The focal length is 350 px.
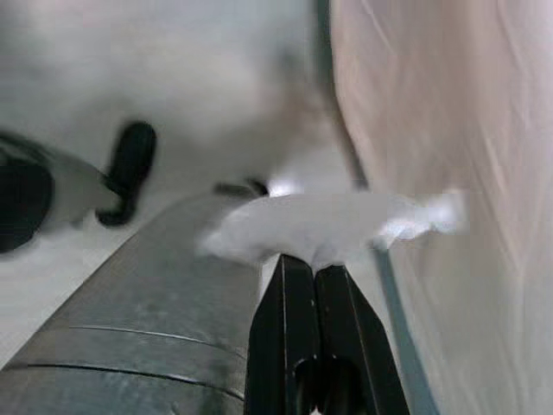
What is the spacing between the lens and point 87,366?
9.6 centimetres

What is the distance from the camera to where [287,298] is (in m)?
0.078

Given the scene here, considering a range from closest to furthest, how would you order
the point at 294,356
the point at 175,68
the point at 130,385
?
the point at 294,356 → the point at 130,385 → the point at 175,68

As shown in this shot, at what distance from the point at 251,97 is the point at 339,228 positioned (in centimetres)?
55.0

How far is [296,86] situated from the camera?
610mm

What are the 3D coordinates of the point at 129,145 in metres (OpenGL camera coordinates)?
(-0.260, 0.099, -0.621)

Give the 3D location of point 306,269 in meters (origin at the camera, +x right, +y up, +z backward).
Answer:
(0.007, -0.017, -0.088)

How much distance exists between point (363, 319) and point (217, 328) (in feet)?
0.173

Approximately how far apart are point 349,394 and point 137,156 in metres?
0.624

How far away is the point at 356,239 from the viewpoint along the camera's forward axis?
10.0 centimetres

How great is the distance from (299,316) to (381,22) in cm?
34.9

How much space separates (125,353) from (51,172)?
0.977ft

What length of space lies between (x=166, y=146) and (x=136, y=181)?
0.273 ft

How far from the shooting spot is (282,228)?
0.357 ft

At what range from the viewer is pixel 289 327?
0.071 meters

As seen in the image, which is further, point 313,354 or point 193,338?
point 193,338

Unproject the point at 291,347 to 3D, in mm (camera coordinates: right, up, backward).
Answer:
(3, -28, -67)

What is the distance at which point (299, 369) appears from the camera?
2.56 inches

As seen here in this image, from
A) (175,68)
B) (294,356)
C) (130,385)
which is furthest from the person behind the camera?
(175,68)

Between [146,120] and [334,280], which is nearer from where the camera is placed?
[334,280]

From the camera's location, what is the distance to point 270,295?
80 mm

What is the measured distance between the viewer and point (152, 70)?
61.3cm

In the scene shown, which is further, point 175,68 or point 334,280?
point 175,68
